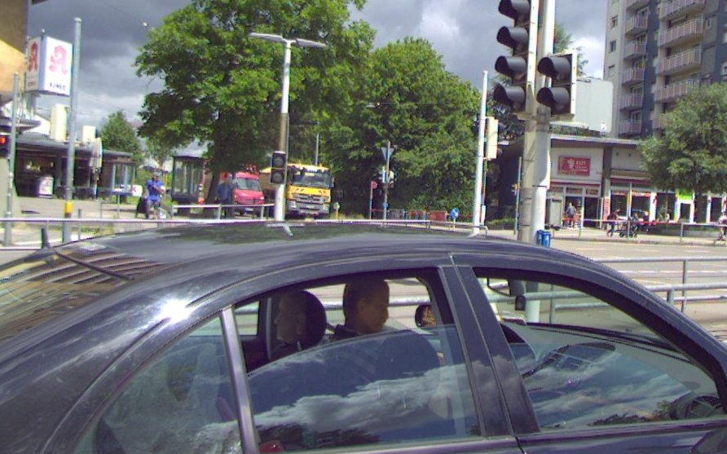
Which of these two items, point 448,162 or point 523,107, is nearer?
point 523,107

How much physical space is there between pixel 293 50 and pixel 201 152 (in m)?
5.35

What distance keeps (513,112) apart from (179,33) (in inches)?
922

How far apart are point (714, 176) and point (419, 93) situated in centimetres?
2344

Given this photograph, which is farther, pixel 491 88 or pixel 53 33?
pixel 53 33

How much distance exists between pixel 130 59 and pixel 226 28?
390 centimetres

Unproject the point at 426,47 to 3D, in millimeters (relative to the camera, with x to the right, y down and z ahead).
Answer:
(5115, -13785, 63816)

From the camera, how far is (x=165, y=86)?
32542 millimetres

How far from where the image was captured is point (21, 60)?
23541 millimetres

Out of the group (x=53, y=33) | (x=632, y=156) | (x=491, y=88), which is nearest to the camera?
(x=491, y=88)

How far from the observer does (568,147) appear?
58365 millimetres

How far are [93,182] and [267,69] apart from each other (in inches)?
1040

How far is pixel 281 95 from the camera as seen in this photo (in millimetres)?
28560

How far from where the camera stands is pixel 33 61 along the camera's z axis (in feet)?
75.4

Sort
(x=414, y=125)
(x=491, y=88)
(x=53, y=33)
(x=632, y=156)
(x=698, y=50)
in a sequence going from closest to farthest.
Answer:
1. (x=491, y=88)
2. (x=53, y=33)
3. (x=632, y=156)
4. (x=414, y=125)
5. (x=698, y=50)

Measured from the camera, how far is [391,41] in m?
64.1

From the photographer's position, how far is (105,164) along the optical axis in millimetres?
53989

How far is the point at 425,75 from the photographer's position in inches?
2502

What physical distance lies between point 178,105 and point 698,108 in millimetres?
32817

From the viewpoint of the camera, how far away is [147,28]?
29691 millimetres

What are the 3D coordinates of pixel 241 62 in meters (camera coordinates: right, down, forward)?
(-4.40, -5.78, 29.34)

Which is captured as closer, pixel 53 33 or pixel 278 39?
pixel 53 33

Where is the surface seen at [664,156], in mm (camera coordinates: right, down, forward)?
(18749, -4167, 48920)
